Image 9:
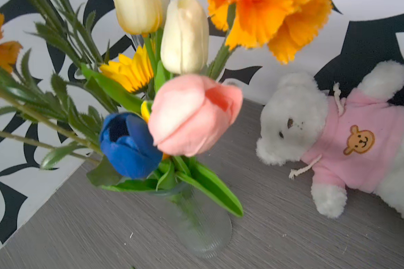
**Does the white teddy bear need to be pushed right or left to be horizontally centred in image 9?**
left

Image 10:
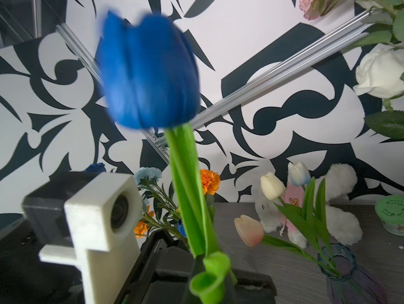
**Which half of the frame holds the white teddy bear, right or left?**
right

